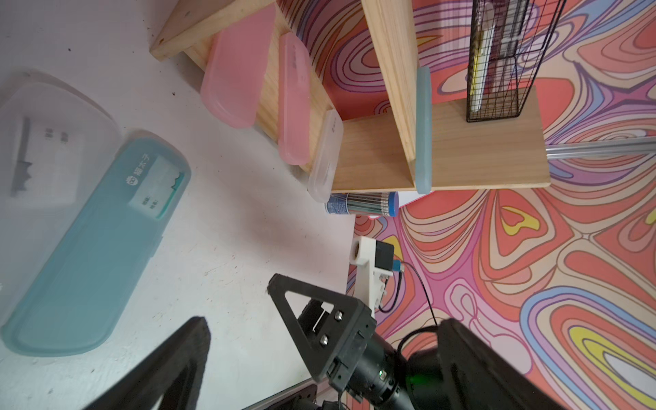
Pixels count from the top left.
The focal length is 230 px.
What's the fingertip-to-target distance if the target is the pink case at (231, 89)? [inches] 12
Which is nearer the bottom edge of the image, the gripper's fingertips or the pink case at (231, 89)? the gripper's fingertips
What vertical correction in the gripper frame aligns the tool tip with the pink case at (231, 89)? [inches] up: 3
